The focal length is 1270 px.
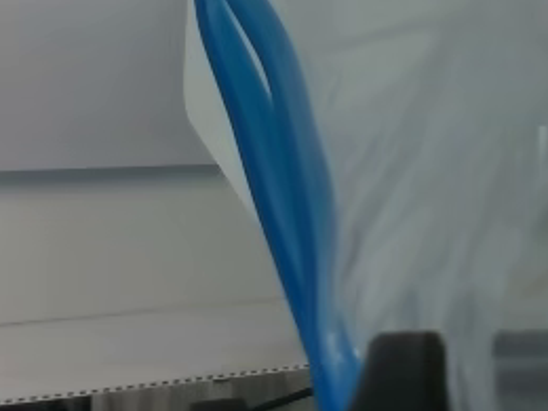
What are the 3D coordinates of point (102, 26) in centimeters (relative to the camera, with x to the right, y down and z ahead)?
(-12.3, -12.9, 92.4)

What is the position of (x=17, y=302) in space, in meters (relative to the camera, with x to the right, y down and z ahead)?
(-0.304, 0.114, 1.593)

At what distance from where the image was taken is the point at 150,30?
93.3 cm

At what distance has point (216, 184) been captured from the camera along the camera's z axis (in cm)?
155.2

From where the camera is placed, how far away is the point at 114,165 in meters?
0.993

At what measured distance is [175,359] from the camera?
66.19 inches

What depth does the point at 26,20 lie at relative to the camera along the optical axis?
0.910 meters

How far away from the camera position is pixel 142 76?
3.123 feet

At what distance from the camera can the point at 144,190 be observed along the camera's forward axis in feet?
5.048

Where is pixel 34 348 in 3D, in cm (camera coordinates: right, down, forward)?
(-29.0, 17.3, 163.3)

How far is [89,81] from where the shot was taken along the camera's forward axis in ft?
3.103

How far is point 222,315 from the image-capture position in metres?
1.659
